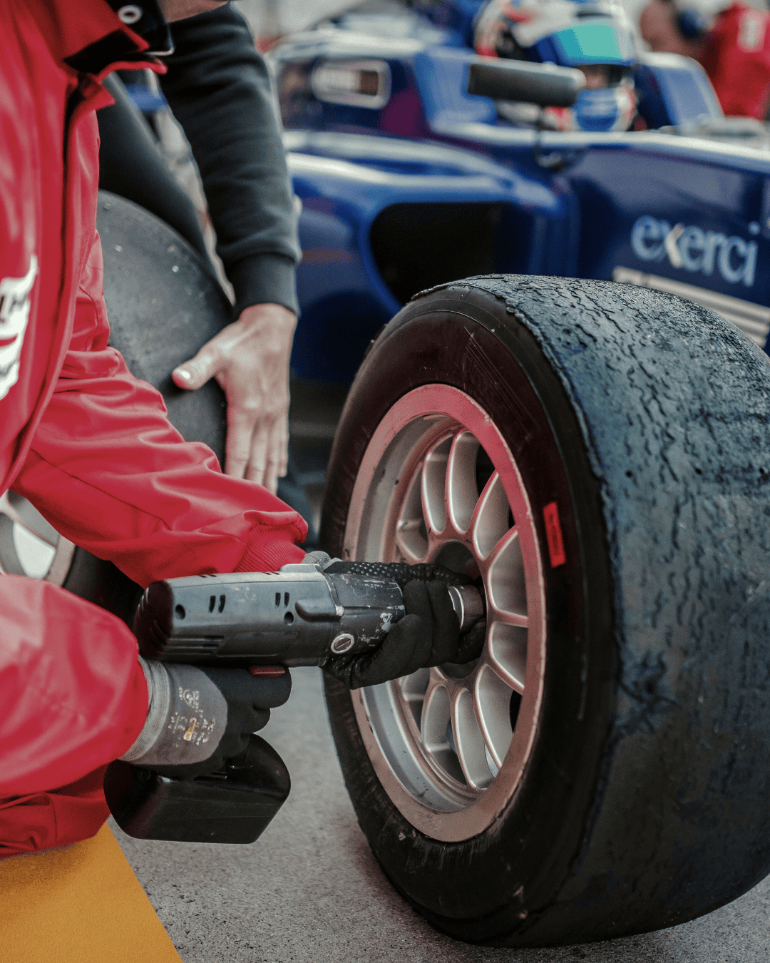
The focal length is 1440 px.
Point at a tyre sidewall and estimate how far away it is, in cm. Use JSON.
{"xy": [572, 619], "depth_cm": 94.5}
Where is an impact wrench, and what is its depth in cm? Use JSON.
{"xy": [263, 648], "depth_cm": 106.8}
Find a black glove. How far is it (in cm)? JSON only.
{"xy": [203, 717], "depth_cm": 105.1}
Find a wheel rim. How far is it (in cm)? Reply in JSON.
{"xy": [475, 534], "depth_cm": 112.3}
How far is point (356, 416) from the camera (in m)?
1.245
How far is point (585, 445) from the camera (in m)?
0.947
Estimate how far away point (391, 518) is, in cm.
125.0
